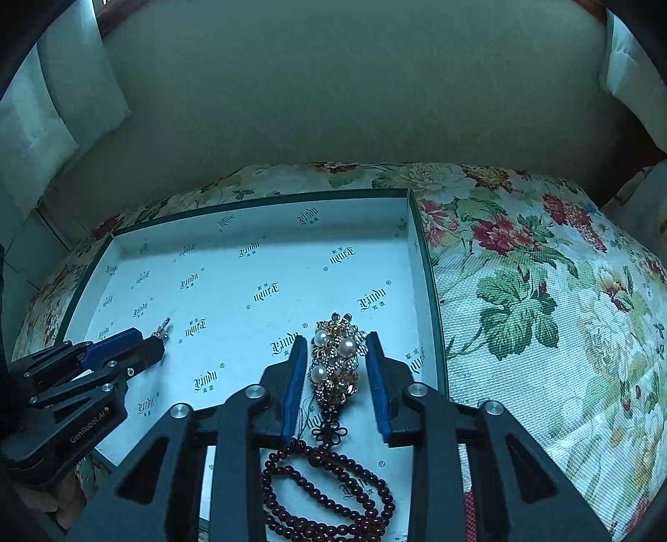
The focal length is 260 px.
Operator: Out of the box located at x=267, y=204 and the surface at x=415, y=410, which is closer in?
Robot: surface at x=415, y=410
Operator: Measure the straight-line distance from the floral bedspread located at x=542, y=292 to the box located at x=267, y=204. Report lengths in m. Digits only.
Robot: 0.221
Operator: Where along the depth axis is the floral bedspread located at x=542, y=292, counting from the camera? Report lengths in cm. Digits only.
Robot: 14.4
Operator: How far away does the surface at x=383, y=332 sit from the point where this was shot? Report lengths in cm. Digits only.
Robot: 14.5
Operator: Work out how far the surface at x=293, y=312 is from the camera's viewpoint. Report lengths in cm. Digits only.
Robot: 16.1
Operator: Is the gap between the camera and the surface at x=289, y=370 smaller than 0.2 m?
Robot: yes
